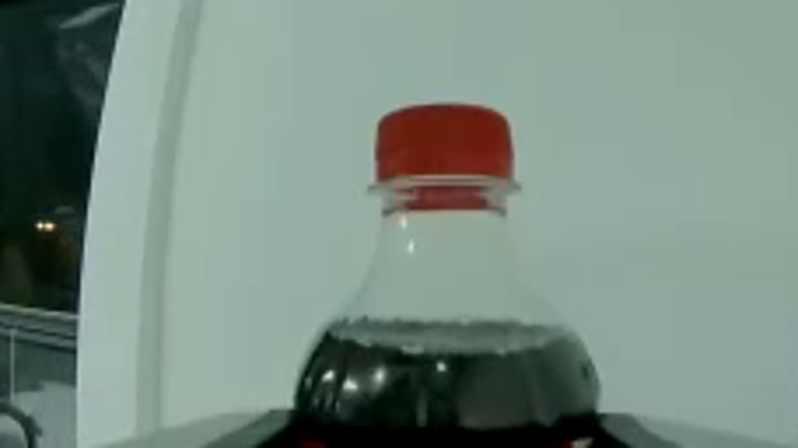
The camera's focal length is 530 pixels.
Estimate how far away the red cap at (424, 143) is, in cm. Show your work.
Physical span: about 2.5 cm
Edge pixels: (379, 143), (509, 143)
Span in pixels = 509 - 379 = 130 px
Distance from the camera = focal length * physical span / span in pixels = 530 * 2.5 / 130 = 10.2 cm
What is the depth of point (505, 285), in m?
0.093
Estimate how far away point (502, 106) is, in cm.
50.6
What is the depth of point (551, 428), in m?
0.079
